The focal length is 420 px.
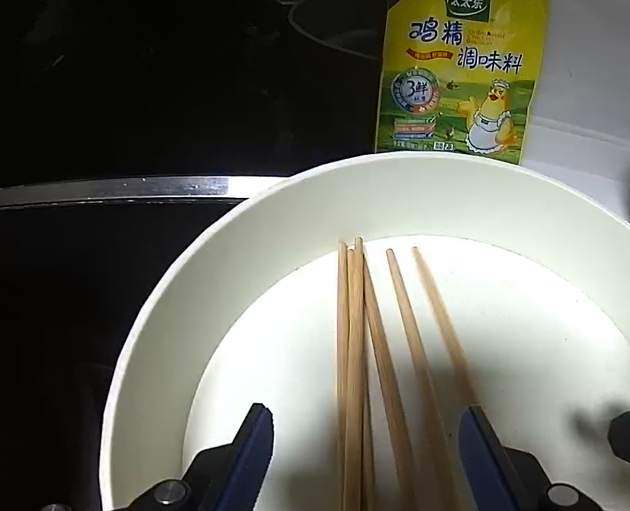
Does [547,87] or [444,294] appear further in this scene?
[547,87]

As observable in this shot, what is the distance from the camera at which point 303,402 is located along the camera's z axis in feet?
0.623

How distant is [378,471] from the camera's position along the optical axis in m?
0.166

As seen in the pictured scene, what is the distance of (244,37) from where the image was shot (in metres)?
0.226

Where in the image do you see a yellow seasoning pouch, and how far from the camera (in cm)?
(462,61), 27.6 cm

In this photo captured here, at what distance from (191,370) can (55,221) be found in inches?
8.96

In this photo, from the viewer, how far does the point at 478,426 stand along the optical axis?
0.094 meters

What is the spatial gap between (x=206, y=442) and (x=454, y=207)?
0.184 m

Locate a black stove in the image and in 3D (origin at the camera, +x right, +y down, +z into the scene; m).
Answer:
(59,54), at (-0.187, -0.149, 0.236)

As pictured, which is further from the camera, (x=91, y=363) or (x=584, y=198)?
(x=91, y=363)

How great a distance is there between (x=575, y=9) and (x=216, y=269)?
317 mm

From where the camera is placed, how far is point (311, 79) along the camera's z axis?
245 mm

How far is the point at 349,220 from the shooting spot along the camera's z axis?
23.1cm

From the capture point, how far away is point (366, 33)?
0.218 meters

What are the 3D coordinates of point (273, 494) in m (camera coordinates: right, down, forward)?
(-0.021, 0.104, 0.162)

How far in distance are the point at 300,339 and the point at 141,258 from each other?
141 millimetres

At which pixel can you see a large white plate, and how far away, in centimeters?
[606,232], 19.4 centimeters

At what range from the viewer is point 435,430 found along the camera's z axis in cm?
17.6

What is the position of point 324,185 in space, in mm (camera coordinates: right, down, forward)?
(5, -36, 211)

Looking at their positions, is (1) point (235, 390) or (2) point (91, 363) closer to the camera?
(1) point (235, 390)
